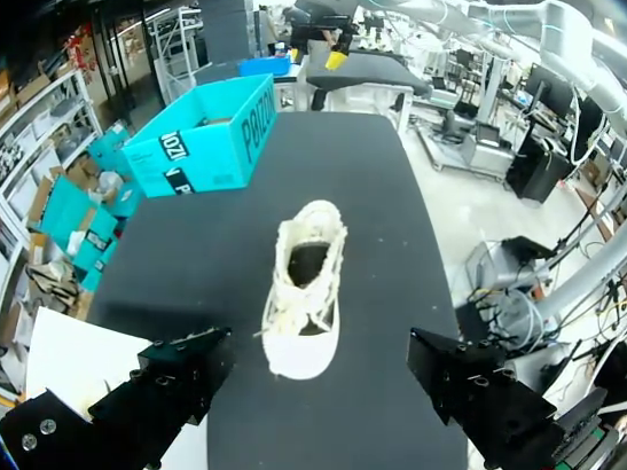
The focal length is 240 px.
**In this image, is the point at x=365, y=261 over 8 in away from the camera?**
Yes

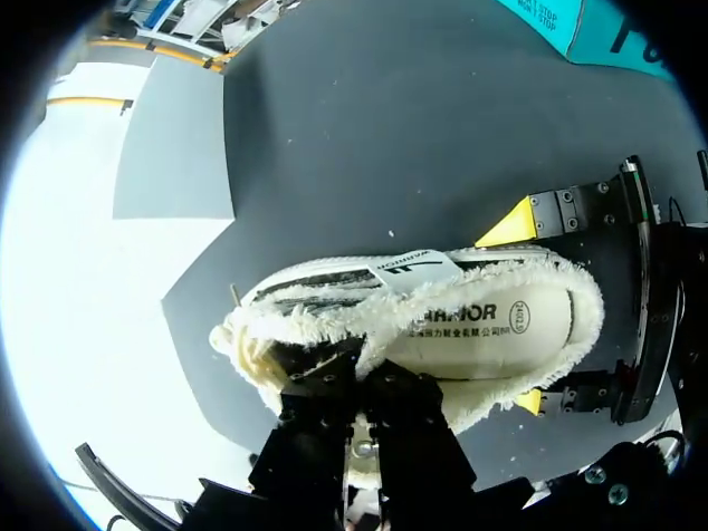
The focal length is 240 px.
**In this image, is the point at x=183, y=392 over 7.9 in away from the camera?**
Yes

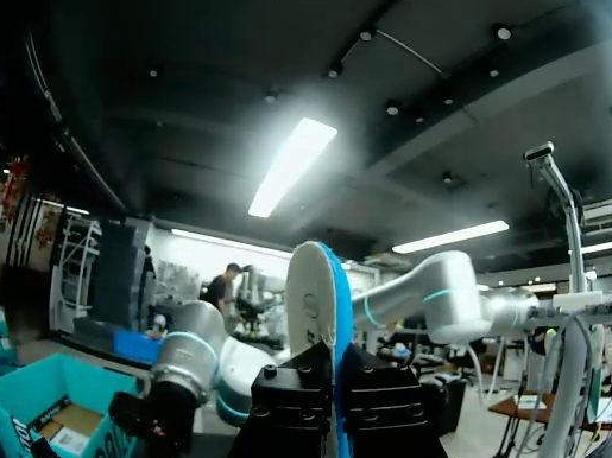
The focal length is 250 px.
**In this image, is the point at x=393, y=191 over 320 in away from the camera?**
No

